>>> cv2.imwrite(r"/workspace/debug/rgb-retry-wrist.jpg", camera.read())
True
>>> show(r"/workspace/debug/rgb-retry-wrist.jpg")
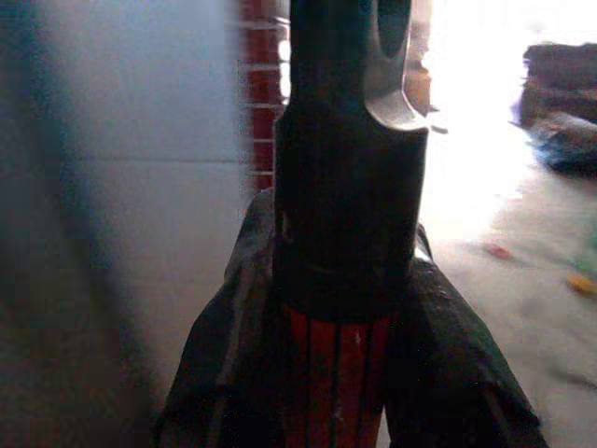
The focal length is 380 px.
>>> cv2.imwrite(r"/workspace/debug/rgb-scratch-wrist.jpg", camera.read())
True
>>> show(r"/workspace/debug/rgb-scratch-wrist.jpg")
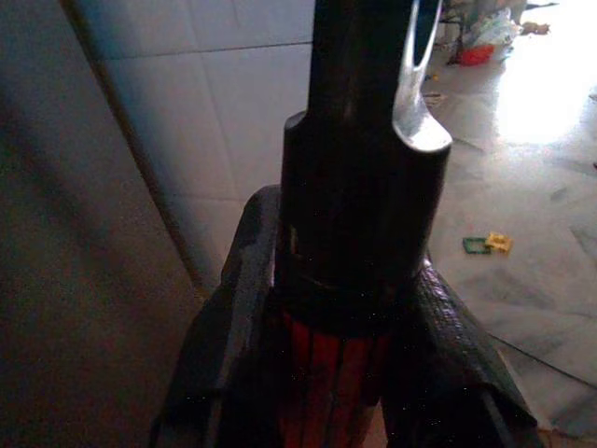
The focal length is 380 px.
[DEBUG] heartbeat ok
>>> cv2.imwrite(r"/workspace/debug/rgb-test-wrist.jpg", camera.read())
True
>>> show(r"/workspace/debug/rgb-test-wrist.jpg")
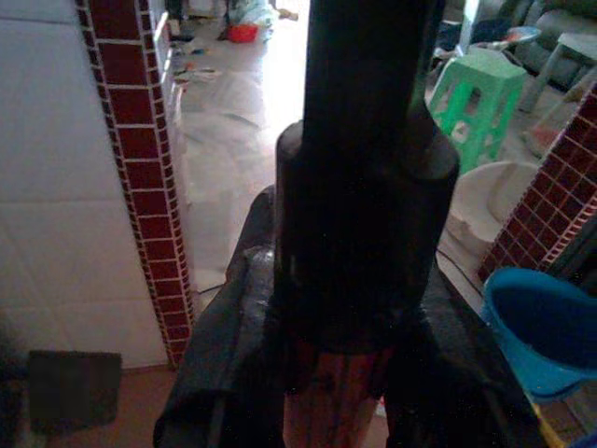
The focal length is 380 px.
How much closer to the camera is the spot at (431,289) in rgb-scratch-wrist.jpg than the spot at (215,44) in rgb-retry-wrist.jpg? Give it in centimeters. 43.5cm
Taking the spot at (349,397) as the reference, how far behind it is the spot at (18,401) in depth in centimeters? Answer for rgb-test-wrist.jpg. 63.9cm
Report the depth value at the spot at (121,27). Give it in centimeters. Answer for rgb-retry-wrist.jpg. 52.7cm
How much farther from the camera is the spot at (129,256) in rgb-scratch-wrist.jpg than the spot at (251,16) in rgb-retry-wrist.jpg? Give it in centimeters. 6.9cm
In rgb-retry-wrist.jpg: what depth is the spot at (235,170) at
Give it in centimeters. 57.9cm
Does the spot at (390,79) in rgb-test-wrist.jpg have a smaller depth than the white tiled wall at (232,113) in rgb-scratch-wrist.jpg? yes
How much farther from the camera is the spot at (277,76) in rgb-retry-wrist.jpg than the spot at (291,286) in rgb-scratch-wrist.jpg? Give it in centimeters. 41.7cm
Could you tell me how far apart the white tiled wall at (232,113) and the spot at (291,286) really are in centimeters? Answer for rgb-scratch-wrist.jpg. 50.4cm
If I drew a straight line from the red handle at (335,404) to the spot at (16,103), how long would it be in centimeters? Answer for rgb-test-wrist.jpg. 53.3cm
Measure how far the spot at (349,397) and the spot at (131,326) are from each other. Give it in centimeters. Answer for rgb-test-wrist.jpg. 78.5cm
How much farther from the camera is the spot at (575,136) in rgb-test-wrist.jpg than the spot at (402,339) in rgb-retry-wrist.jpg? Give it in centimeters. 79.1cm
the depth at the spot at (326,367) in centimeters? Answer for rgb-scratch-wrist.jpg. 6.6cm
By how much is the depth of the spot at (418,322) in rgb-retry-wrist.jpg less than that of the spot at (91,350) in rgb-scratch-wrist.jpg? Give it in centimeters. 40.7cm
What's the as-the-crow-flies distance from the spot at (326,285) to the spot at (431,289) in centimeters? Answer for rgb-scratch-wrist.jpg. 2.0cm
